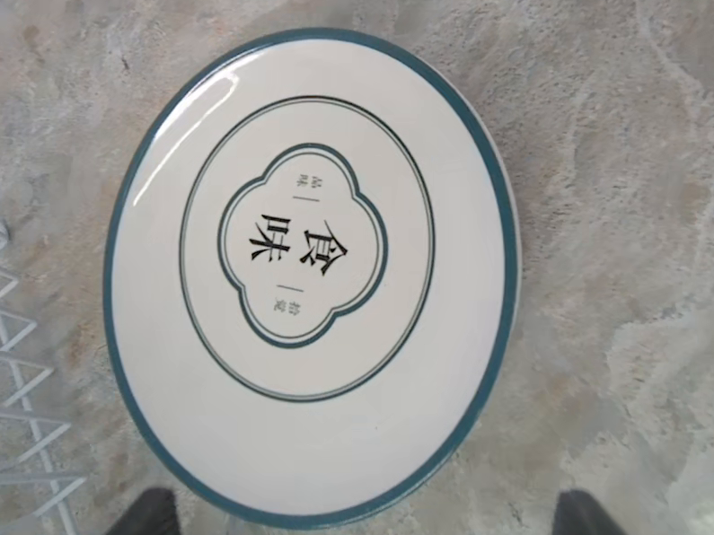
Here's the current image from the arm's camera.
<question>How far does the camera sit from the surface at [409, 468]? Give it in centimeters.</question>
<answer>Looks like 22 centimeters.</answer>
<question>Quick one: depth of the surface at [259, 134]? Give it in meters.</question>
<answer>Its depth is about 0.26 meters.</answer>
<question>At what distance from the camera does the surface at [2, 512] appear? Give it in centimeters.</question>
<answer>Somewhere near 34 centimeters.</answer>
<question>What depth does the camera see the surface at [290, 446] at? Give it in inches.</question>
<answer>The surface at [290, 446] sits about 10 inches away.</answer>
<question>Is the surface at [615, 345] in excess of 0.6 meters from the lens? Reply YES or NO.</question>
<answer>NO</answer>
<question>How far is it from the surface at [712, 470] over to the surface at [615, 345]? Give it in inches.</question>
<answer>Straight line: 2 inches.</answer>
